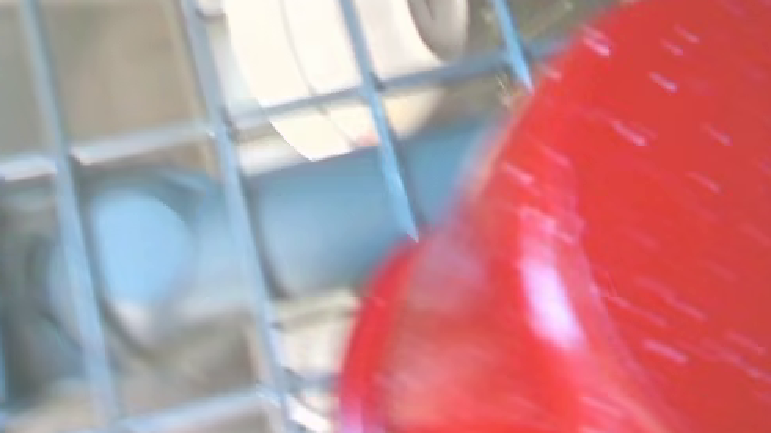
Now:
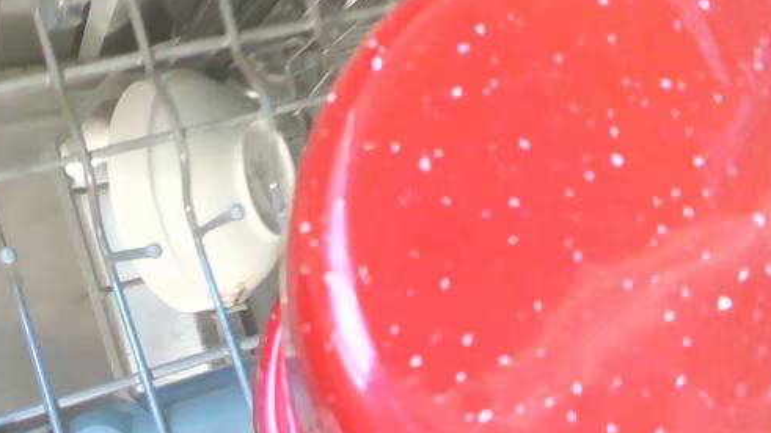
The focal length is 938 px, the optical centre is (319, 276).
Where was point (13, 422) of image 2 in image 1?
[1, 182]
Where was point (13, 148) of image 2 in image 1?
out of view
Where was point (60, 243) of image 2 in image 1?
[168, 84]
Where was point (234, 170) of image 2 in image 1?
out of view
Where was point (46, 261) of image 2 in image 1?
[151, 104]
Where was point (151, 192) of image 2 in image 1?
out of view
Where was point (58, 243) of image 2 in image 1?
[167, 84]
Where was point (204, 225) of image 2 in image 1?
[343, 31]
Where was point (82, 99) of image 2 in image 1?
out of view
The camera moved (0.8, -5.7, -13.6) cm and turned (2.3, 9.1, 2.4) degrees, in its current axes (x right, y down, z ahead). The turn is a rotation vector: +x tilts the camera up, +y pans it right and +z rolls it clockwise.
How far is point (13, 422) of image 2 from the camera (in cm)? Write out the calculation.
Same point in image 1: (1, 182)
Lens distortion: small
With the camera's turn undone = (1, 182) rotated by (-2.3, -9.1, -2.4) degrees = (-178, 232)
Parallax in x = -178 - 13 = -191 px
Pixels from centre = -178 - 319 = -497 px
Depth = (focal length * move right - pixels from centre * move ahead) / parallax = (938 * 0.8 - (-497) * (-13.6)) / (-191) = (750.4 - 6759.2) / (-191) = -6008.8 / (-191) = 31.5 cm
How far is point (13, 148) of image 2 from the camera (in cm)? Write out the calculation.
Same point in image 1: out of view, so can't triangulate
Depth: about 61.7 cm
